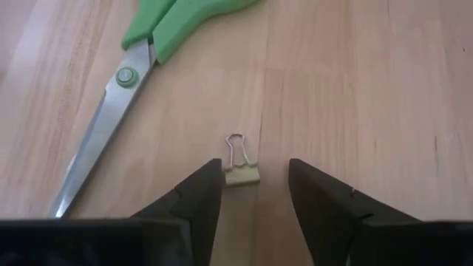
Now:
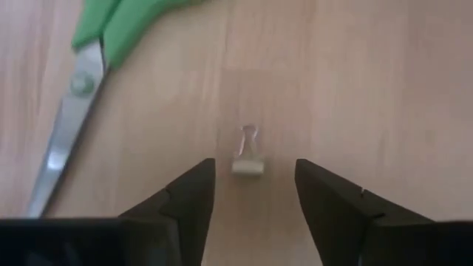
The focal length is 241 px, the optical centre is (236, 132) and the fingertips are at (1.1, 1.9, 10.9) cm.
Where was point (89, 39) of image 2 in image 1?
[138, 37]
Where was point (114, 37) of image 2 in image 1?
[163, 34]
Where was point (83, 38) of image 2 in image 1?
[133, 36]
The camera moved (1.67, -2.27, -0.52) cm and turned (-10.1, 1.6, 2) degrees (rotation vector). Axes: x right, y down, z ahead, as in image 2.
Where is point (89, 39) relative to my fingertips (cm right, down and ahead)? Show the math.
In image 1: (138, 37)
Lens distortion: small
Without the rotation = (138, 37) rotated by (10.1, -1.6, -2) degrees = (116, -14)
Shift in y = -14 − 39 = -53 px
Pixels from centre = -14 − 132 = -146 px
Depth = (focal length × move down − pixels from centre × move ahead) / shift = (241 × (-2.27) − (-146) × (-0.52)) / (-53) = (-547.07 − 75.92) / (-53) = -622.99 / (-53) = 11.8 cm
Right of the camera = (x − centre x) × depth / focal length = (89 − 236) × 11.8 / 241 = -7.2 cm
Down from the camera = (y − centre y) × depth / focal length = (39 − 132) × 11.8 / 241 = -4.6 cm
Offset = (right, down, depth) − fingertips = (-7.2, -4.6, 11.8) − (1.1, 1.9, 10.9) = (-8.3, -6.5, 0.9) cm
Would closing now pinch that exact spot? no
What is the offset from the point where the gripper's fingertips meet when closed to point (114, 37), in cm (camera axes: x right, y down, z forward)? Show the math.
In image 1: (163, 34)
Lens distortion: small
Without the rotation = (163, 34) rotated by (10.1, -1.6, -2) degrees = (144, -18)
Shift in y = -18 − 37 = -55 px
Pixels from centre = -18 − 132 = -150 px
Depth = (focal length × move down − pixels from centre × move ahead) / shift = (241 × (-2.27) − (-150) × (-0.52)) / (-55) = (-547.07 − 78) / (-55) = -625.07 / (-55) = 11.4 cm
Right of the camera = (x − centre x) × depth / focal length = (114 − 236) × 11.4 / 241 = -5.8 cm
Down from the camera = (y − centre y) × depth / focal length = (37 − 132) × 11.4 / 241 = -4.5 cm
Offset = (right, down, depth) − fingertips = (-5.8, -4.5, 11.4) − (1.1, 1.9, 10.9) = (-6.9, -6.4, 0.5) cm
Would closing now pinch that exact spot? no
